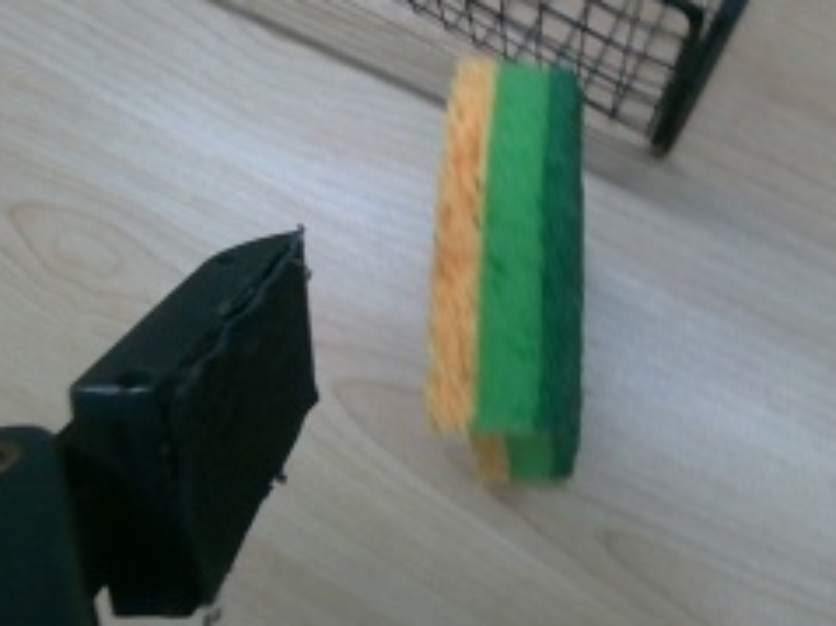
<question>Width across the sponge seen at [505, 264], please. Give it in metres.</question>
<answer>Approx. 0.027 m</answer>
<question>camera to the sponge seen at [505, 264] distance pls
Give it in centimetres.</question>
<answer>Approx. 13.5 cm</answer>
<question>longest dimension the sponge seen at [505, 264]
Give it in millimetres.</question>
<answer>Approx. 96 mm</answer>
